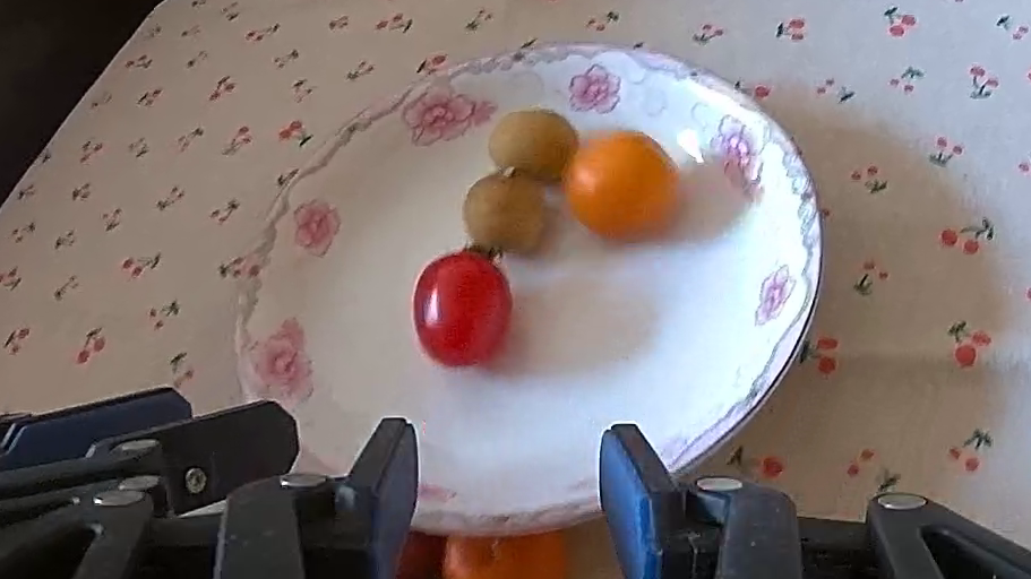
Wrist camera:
the red cherry tomato at [463, 295] breadth (meters) = 0.030
object width the small orange at [620, 182] (meters) = 0.037
range to the small yellow-brown fruit at [532, 141] (meters) = 0.288
the white floral plate observed depth (meters) = 0.251
